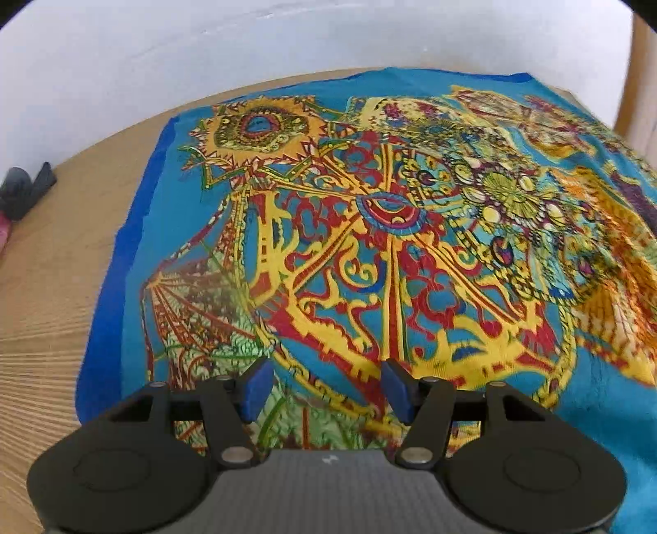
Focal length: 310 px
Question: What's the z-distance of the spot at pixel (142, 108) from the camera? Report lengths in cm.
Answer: approx. 52.4 cm

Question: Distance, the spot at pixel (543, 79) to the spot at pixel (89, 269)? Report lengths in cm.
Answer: approx. 100.9 cm

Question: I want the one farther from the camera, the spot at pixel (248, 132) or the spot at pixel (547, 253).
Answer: the spot at pixel (248, 132)

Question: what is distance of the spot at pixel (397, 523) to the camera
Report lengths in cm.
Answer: approx. 3.9 cm

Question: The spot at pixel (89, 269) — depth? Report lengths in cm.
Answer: approx. 27.5 cm

